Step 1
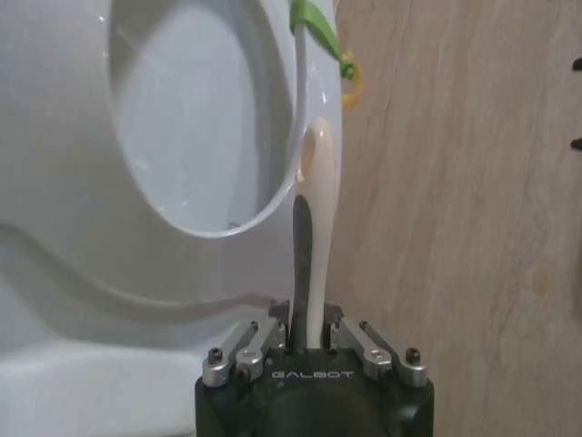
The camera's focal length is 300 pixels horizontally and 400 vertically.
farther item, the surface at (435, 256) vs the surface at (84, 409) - The surface at (435, 256).
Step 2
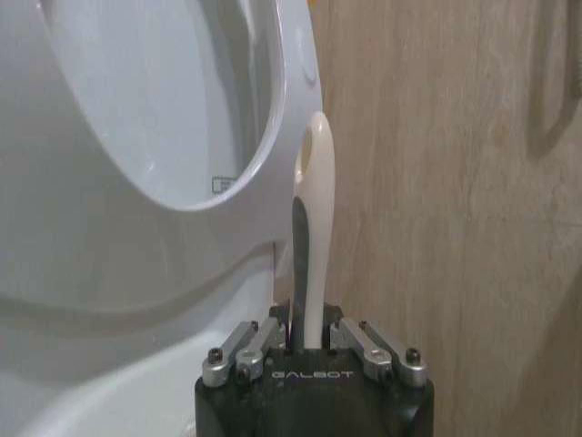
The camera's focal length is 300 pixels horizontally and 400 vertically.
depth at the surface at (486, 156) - 54.6 cm.
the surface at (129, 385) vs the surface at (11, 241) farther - The surface at (129, 385).
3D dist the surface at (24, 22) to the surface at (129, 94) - 13.4 cm.
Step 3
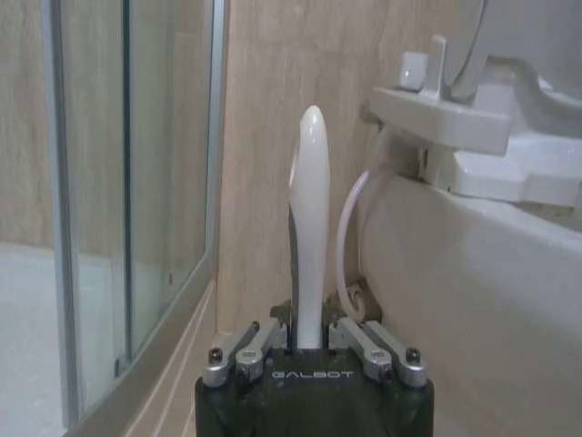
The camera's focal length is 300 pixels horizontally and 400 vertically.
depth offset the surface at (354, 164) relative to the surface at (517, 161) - 38.5 cm.
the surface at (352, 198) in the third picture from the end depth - 76.8 cm.
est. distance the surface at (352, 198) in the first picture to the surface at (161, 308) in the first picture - 55.2 cm.
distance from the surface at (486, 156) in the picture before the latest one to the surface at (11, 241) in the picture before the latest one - 64.4 cm.
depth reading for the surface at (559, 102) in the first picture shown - 53.1 cm.
